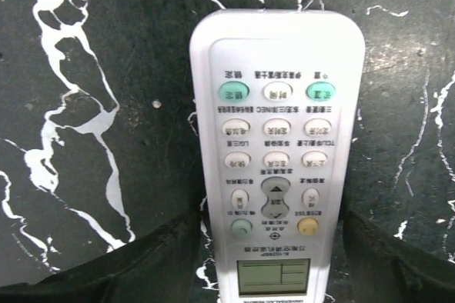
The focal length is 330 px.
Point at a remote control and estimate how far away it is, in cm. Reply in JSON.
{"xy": [278, 58], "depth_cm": 9.1}
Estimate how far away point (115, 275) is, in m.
0.077
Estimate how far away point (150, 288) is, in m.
0.090
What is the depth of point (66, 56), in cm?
10.8
